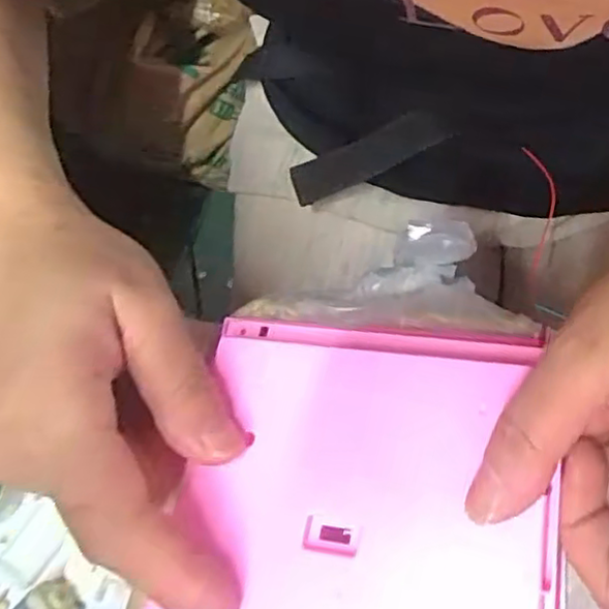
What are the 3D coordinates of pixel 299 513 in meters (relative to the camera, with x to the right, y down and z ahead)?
(0.002, 0.063, 0.240)

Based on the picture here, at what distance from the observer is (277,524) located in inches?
9.47

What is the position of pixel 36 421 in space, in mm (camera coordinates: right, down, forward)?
(-71, 28, 221)

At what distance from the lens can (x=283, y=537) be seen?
9.40 inches

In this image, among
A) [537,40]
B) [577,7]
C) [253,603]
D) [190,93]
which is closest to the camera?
[577,7]

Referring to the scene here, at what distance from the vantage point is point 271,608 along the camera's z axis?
234 mm

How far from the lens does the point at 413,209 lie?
1.278 ft

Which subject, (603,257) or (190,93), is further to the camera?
(190,93)

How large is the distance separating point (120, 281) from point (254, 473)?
0.08 metres

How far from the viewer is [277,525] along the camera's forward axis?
24.0cm

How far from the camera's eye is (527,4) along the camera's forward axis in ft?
0.62

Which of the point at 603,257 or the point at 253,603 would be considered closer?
the point at 253,603

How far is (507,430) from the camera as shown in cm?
20.1

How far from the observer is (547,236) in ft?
1.25

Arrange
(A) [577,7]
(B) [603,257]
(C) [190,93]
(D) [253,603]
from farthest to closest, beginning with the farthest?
(C) [190,93] > (B) [603,257] > (D) [253,603] > (A) [577,7]

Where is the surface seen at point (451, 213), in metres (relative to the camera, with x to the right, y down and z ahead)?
(0.085, -0.052, 0.380)

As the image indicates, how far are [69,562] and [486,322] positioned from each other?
0.19 m

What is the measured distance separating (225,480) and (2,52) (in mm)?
188

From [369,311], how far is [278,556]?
8.9 cm

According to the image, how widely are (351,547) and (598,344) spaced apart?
3.89 inches

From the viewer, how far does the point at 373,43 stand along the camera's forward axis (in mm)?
356

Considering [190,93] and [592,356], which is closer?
[592,356]

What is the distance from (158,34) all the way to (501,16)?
778 millimetres
